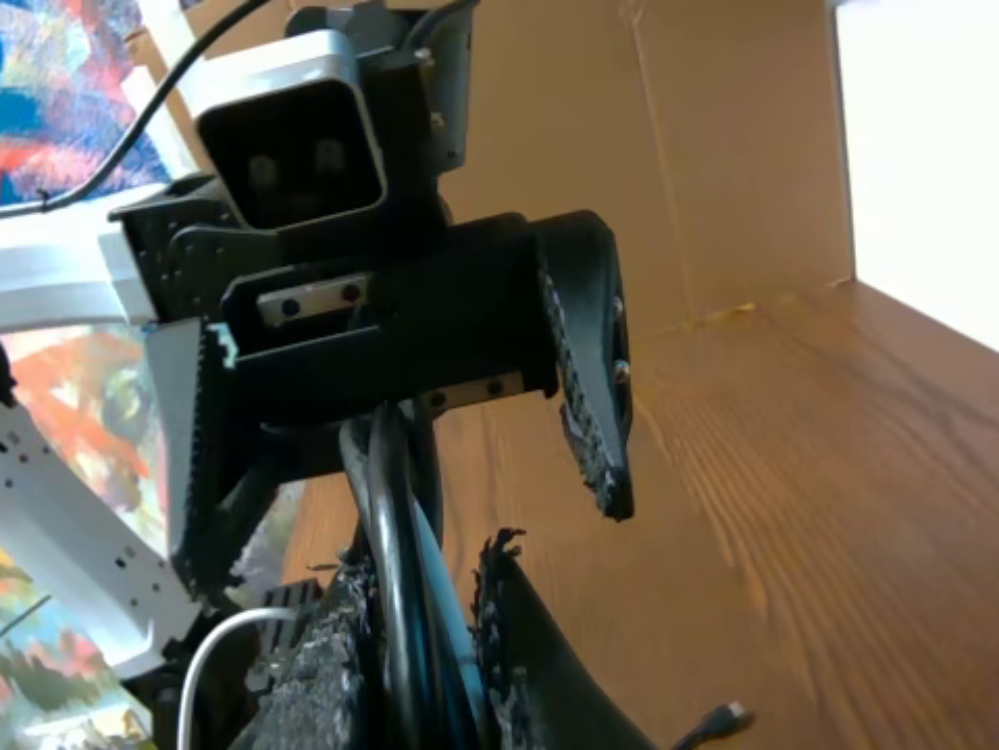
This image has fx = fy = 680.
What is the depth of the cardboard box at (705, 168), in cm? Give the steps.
Real size ≈ 48.2 cm
Edges: (465, 168), (841, 168)
Apparent size = 841 - 465 = 376 px
Depth = focal length * real size / apparent size = 680 * 48.2 / 376 = 87.2 cm
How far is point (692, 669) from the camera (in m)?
0.49
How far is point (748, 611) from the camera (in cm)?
52.0
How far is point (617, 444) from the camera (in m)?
0.14
